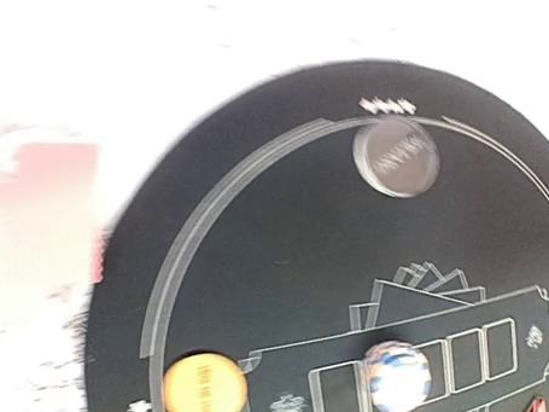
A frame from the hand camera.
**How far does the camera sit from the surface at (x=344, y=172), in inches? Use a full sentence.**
The range from the camera to the surface at (x=344, y=172) is 11 in.

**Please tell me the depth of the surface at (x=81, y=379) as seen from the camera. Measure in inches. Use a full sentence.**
The distance between the lens and the surface at (x=81, y=379) is 9 in.

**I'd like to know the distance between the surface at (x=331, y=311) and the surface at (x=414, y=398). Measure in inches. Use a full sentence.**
As the crow flies, the surface at (x=331, y=311) to the surface at (x=414, y=398) is 3 in.

